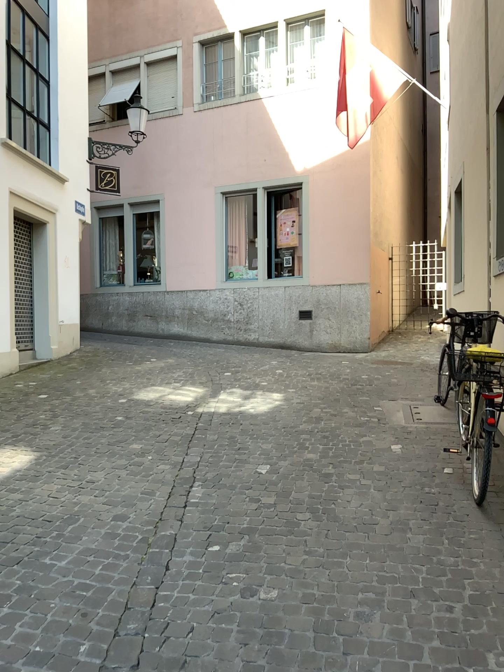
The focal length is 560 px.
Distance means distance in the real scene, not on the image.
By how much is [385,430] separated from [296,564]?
237 cm

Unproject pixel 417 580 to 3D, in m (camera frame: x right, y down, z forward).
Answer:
(0.74, 1.12, 2.55)

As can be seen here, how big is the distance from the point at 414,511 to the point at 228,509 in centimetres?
110

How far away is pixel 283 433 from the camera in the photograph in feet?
16.3

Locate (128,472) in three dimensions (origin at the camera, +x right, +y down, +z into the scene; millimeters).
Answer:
(-899, 1000, 4062)

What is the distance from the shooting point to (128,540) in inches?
120

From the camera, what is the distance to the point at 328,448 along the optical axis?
449cm

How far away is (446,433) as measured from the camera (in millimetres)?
4770

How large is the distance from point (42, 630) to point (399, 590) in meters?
1.51

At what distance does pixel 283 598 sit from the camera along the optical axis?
2449 mm

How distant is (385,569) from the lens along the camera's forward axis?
8.69ft

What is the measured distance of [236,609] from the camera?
2.39 m

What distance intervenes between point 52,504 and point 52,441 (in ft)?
4.33

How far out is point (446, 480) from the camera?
3750mm

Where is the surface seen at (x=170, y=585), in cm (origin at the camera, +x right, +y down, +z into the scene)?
(-38, 116, 260)

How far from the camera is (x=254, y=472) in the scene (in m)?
4.05
